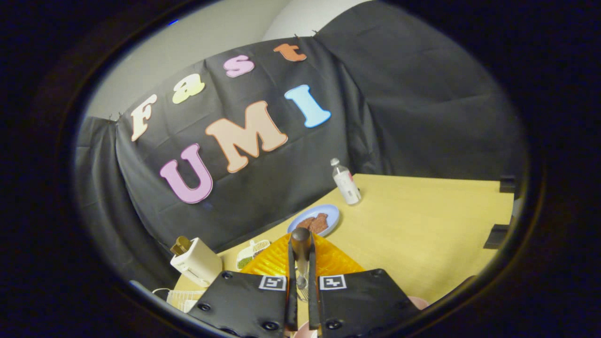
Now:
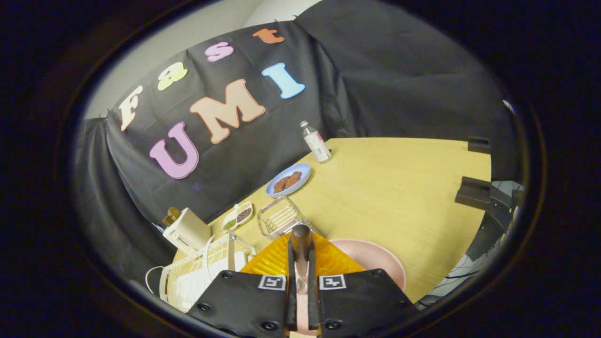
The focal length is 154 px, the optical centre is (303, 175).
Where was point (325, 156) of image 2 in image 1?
[355, 199]
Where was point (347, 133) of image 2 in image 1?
[372, 167]
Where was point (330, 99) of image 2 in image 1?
[356, 129]
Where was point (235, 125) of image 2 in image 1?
[255, 154]
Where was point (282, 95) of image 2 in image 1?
[306, 123]
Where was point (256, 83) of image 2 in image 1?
[278, 107]
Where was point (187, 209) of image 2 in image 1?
[197, 239]
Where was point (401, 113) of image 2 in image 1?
[427, 145]
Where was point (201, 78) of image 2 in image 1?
[219, 95]
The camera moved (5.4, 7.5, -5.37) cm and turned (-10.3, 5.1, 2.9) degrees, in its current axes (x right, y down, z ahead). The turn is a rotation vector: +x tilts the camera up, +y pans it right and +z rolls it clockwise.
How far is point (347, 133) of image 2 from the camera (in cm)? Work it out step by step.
In image 1: (372, 167)
Lens distortion: too large to triangulate
Depth ≈ 101.9 cm
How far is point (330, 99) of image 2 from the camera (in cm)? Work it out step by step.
In image 1: (356, 129)
Lens distortion: too large to triangulate
Depth ≈ 93.2 cm
